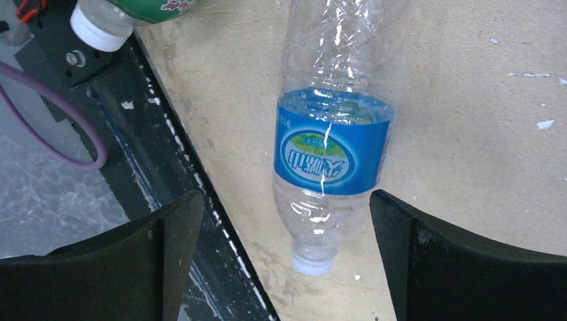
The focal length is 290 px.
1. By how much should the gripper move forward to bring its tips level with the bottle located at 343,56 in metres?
0.079 m
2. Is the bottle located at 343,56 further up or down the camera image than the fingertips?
up
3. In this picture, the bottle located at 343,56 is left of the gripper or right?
right
